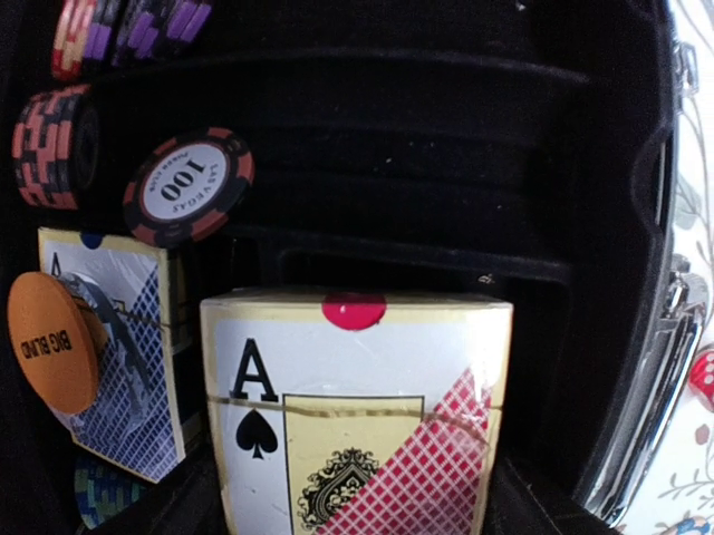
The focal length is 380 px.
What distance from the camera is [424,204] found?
3.45 inches

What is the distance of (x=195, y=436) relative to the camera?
0.345ft

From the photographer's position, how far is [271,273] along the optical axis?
9.1cm

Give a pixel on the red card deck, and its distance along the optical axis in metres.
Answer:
(357, 424), 0.073 metres

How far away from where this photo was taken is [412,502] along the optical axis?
2.86 inches

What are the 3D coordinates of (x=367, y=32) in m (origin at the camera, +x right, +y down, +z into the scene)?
(0.004, -0.061, 0.088)

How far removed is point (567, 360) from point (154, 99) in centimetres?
12.9

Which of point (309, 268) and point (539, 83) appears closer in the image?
point (539, 83)

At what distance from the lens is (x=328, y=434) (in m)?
0.073

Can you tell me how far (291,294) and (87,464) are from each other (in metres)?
0.128

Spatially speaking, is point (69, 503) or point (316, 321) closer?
point (316, 321)

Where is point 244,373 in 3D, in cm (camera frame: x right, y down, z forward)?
(-2.2, 2.3, 7.4)

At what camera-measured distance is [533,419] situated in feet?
0.273

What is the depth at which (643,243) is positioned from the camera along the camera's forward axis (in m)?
0.061

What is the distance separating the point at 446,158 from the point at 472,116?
1.2 cm

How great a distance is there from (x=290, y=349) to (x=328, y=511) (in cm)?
4.0

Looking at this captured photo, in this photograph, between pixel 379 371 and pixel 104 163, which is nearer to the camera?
pixel 379 371

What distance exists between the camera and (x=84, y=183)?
9.1 cm
